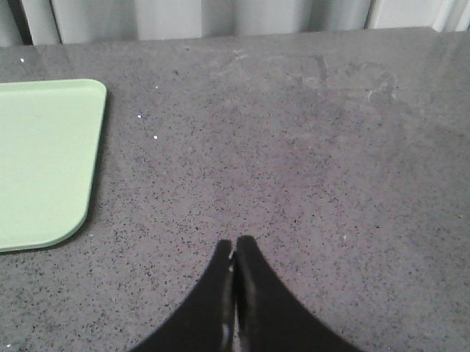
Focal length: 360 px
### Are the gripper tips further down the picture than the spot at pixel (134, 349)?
No.

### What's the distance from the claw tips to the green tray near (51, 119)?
41.2 cm.

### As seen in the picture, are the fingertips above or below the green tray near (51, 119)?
Below.

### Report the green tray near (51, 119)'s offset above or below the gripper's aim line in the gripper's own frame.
3.1 cm down.

